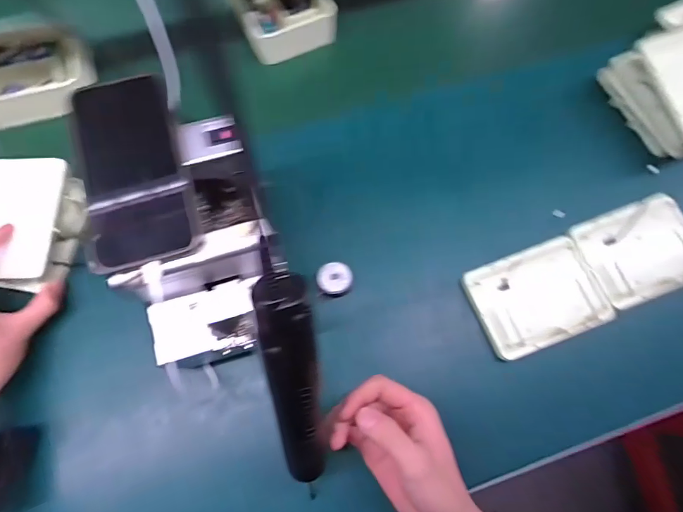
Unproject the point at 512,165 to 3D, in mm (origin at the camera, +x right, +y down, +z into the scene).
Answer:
(236, -125, 579)

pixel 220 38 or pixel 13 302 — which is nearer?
pixel 13 302

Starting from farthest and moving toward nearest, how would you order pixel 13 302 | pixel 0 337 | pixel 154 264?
pixel 13 302 → pixel 0 337 → pixel 154 264

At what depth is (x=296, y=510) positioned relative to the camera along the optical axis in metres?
0.407

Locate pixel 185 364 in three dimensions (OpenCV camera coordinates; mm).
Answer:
(-157, 110, 424)

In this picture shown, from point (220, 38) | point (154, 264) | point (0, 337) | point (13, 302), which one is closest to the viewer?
point (154, 264)

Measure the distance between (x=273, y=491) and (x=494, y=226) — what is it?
456 millimetres

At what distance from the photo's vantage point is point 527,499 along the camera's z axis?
1147 mm

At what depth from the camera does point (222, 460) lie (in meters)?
0.411

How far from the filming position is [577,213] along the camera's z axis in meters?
0.519

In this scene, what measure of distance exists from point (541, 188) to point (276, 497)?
0.481m

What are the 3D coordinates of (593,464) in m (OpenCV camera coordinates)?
(0.610, 0.504, 1.016)

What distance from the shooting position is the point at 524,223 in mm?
587

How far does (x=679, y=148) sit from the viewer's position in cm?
47.5

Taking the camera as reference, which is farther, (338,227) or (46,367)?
(338,227)

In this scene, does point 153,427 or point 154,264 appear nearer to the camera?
point 154,264

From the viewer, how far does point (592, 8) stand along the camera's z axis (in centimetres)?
70.6

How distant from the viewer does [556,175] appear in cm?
52.9

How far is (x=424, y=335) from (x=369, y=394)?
0.474 m

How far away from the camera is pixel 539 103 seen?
0.527 m

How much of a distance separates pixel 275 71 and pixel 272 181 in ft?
0.534

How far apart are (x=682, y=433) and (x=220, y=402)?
909 millimetres

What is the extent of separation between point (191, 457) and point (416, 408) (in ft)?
0.735
